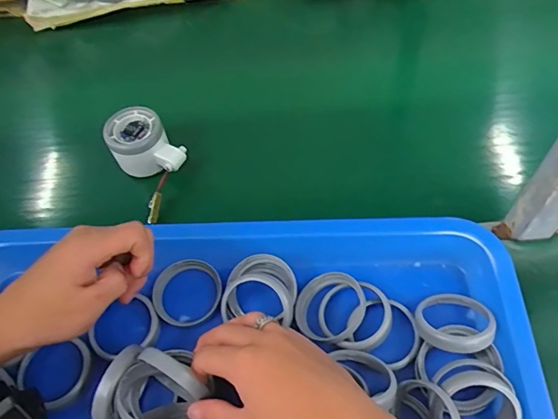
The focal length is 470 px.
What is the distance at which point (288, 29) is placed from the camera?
0.735 meters

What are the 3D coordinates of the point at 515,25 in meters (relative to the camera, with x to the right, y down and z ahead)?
(0.358, -0.279, 0.712)

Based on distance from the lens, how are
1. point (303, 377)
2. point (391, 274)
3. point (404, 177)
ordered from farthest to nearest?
point (404, 177), point (391, 274), point (303, 377)

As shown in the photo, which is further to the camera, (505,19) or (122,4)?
(505,19)

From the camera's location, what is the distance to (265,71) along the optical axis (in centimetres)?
83.0

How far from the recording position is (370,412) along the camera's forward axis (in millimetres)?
261

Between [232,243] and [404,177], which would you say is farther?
[404,177]

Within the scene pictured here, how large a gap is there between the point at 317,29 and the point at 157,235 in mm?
477

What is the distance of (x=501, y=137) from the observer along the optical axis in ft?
2.745

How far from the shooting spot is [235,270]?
1.329ft

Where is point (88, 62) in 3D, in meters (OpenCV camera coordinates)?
(-0.295, -0.227, 0.727)

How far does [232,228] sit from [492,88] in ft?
1.933

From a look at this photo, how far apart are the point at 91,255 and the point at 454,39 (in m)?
0.654

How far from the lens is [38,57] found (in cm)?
69.4

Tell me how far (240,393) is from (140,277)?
11.6 centimetres

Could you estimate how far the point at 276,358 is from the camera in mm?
285

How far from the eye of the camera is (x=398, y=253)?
16.21 inches

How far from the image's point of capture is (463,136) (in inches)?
33.15

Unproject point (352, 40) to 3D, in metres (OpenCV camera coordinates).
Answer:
(0.119, -0.271, 0.754)

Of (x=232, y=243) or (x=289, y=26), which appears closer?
(x=232, y=243)

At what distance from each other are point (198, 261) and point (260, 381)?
0.535 feet

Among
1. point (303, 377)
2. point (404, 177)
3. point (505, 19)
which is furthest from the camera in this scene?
point (404, 177)

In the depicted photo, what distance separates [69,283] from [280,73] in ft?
2.017
